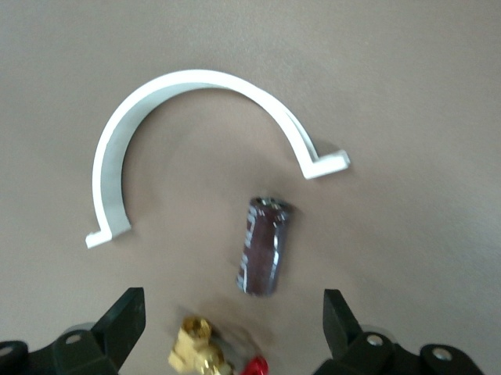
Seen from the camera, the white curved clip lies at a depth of 0.203m.
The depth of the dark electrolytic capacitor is 0.195m.
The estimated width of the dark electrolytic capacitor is 0.026m.
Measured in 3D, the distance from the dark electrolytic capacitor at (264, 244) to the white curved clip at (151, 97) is 0.124m.
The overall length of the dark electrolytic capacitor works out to 0.065m.
